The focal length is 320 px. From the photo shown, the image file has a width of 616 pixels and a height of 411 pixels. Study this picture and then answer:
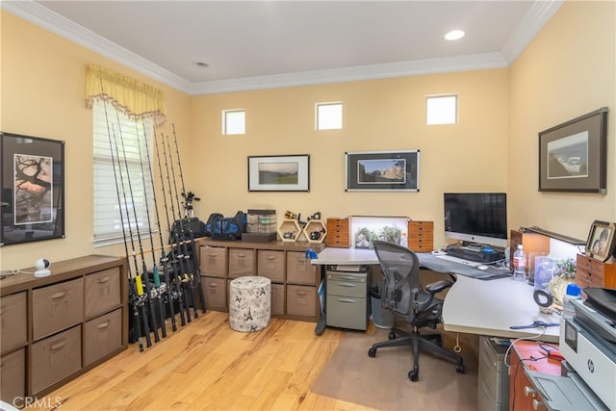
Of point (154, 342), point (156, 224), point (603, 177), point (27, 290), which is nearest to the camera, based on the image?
point (603, 177)

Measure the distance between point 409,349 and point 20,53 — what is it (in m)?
3.85

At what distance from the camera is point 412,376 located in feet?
7.72

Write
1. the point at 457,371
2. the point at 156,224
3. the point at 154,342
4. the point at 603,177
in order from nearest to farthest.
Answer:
the point at 603,177 < the point at 457,371 < the point at 154,342 < the point at 156,224

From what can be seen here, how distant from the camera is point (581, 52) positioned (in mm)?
1943

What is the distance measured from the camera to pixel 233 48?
312 centimetres

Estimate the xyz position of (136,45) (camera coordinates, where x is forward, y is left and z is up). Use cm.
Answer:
(305, 163, 152)

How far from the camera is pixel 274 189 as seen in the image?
157 inches

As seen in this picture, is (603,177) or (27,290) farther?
(27,290)

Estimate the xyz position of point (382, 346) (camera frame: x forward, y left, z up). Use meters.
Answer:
(2.69, -0.62, -1.18)

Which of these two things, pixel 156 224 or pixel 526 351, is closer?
pixel 526 351

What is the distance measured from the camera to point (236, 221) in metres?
3.79

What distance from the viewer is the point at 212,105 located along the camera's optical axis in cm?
420

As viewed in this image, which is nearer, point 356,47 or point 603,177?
point 603,177

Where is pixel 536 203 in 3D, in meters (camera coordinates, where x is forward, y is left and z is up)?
(2.58, -1.84, 0.02)

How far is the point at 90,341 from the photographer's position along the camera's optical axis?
247 centimetres

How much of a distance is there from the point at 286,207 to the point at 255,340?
158 centimetres

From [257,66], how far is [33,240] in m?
2.62

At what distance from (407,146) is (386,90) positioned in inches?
26.4

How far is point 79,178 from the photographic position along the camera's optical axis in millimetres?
2809

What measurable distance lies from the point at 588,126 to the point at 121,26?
3.46 meters

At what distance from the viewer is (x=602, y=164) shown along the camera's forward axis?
176 cm

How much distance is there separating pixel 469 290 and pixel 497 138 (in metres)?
1.94
